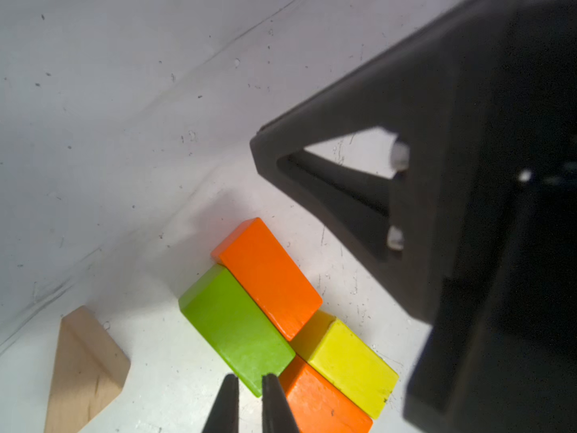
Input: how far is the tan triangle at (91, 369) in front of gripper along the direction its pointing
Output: 0.7 in
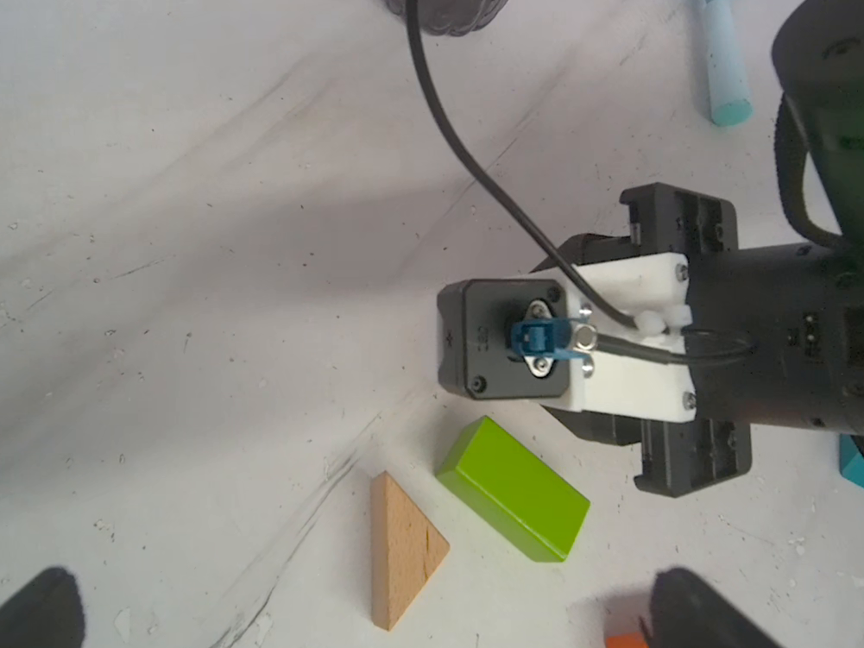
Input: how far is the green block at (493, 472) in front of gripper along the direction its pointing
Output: 5.3 in
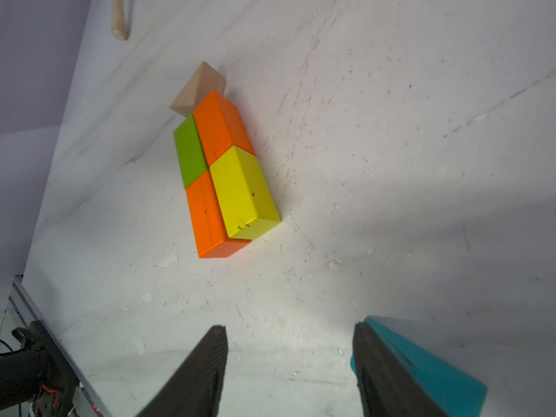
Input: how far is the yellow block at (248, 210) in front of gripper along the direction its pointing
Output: 3.1 in
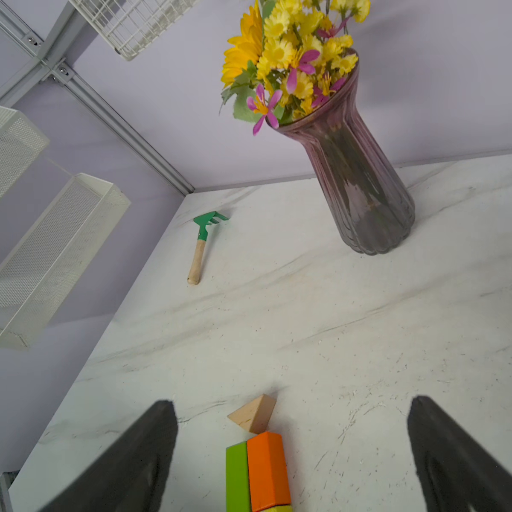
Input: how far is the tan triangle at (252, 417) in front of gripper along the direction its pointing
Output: 6.1 in
